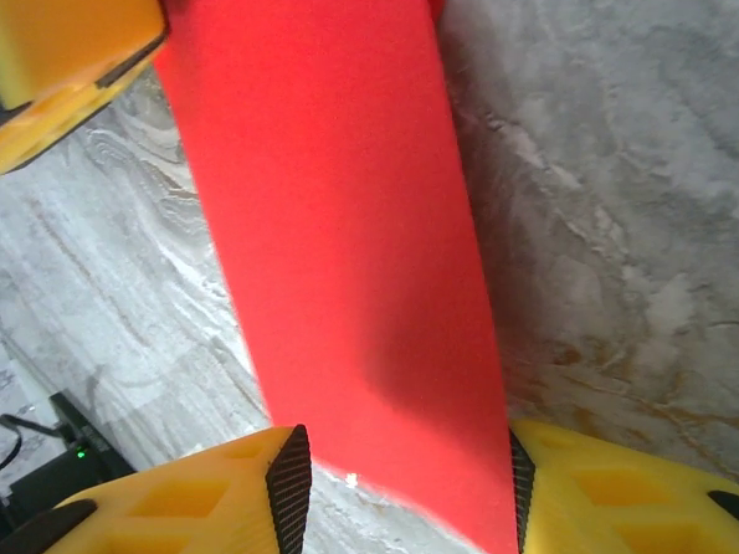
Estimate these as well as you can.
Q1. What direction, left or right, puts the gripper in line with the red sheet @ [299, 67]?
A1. left

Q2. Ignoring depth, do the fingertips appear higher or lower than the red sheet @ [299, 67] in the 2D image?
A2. lower

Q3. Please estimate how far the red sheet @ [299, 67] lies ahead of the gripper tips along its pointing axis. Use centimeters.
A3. 3.1

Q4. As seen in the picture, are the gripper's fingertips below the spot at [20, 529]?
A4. no

